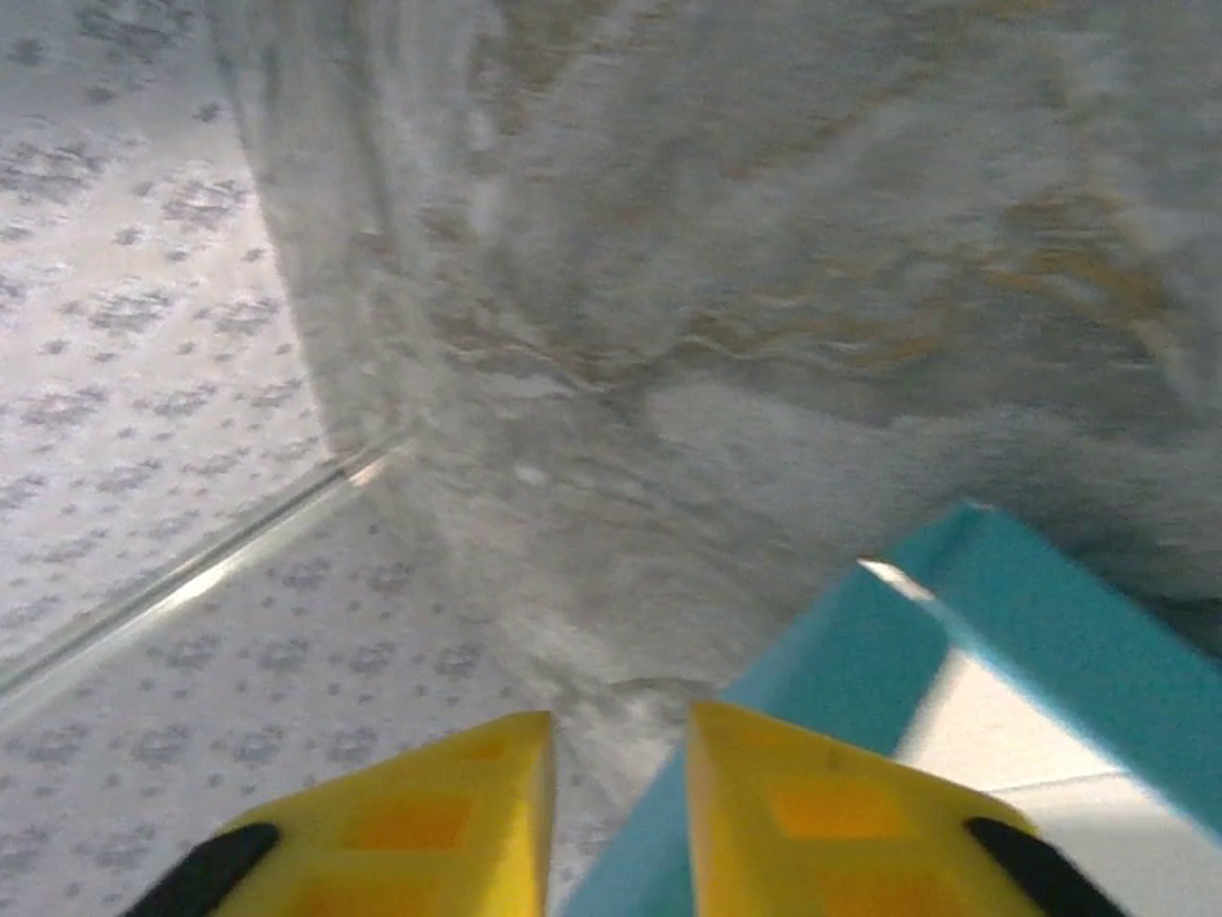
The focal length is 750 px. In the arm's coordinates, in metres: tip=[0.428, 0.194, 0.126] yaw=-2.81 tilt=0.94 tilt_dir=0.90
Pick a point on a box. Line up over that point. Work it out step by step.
Box: pixel (1070, 633)
Going straight down, the gripper lands at: (1060, 338)
Offset right in the picture ~ 0.032 m
Offset up in the picture ~ -0.029 m
Picture right, in the arm's axes = (cos(yaw), sin(yaw)) = (cos(-2.81), sin(-2.81)) = (-0.946, -0.326)
Picture up, in the arm's axes = (-sin(yaw), cos(yaw)) = (0.326, -0.946)
Move = offset right * picture right + offset up * picture up = 0.032 * (-0.946, -0.326) + (-0.029) * (0.326, -0.946) = (-0.040, 0.017) m
Goal = tip + move = (0.428, 0.194) + (-0.040, 0.017) = (0.388, 0.211) m
Distance to move = sqrt((-0.040)**2 + 0.017**2) = 0.043 m
Lined up before the move (within 0.02 m)? 0.043 >= 0.02, so no
